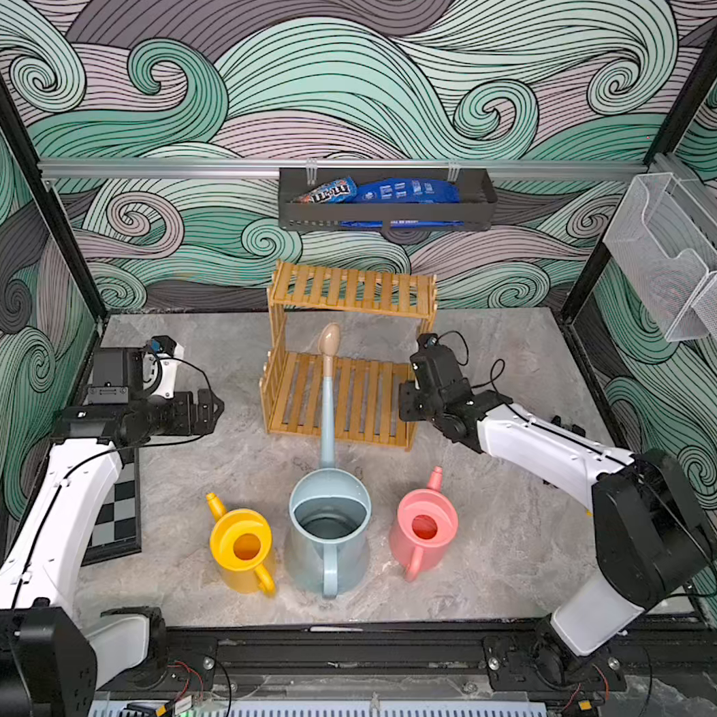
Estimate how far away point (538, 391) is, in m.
1.083
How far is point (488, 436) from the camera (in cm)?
62.8
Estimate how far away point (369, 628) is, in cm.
78.7
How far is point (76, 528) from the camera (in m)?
0.464
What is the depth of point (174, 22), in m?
0.799
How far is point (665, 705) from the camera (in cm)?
71.3
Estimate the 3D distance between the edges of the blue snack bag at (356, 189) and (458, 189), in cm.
19.8
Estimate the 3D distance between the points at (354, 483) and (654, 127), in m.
0.854
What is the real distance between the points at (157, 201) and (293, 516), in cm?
72.4
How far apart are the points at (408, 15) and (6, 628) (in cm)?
95.2
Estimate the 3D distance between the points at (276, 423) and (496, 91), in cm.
74.0
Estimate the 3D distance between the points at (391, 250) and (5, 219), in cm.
79.0
